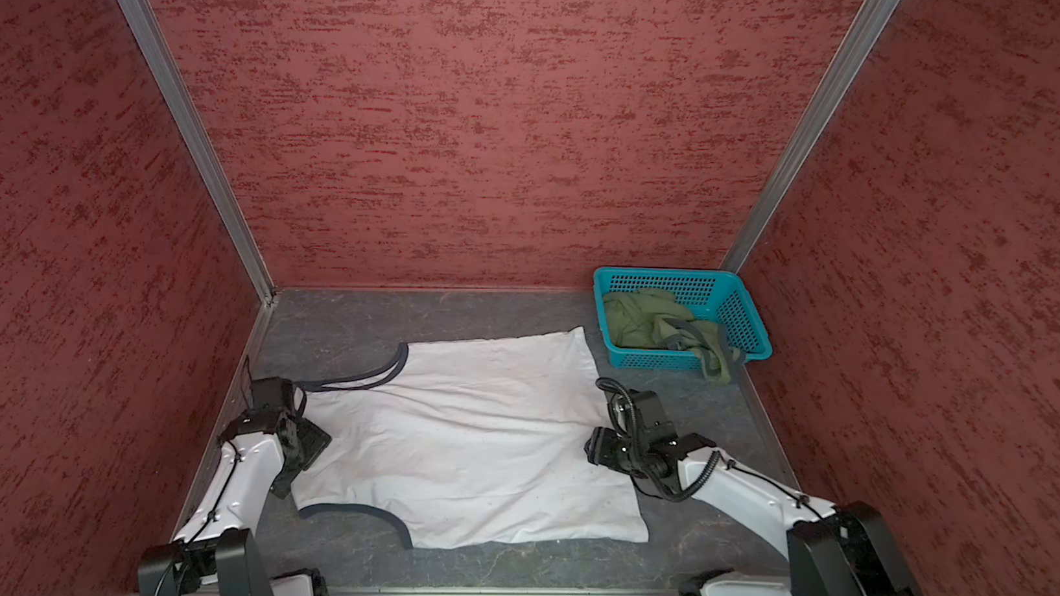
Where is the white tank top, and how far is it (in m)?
(480, 442), 0.962 m
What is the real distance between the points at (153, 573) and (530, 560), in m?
0.59
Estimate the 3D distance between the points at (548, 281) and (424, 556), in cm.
74.4
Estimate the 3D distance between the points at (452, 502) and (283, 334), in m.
0.60
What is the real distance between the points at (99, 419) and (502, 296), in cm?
86.7
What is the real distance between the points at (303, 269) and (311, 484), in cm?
57.7
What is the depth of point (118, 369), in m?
0.75
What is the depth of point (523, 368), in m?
1.09
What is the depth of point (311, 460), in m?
0.79
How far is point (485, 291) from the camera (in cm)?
125.5
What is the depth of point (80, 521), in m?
0.68
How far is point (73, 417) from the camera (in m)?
0.67
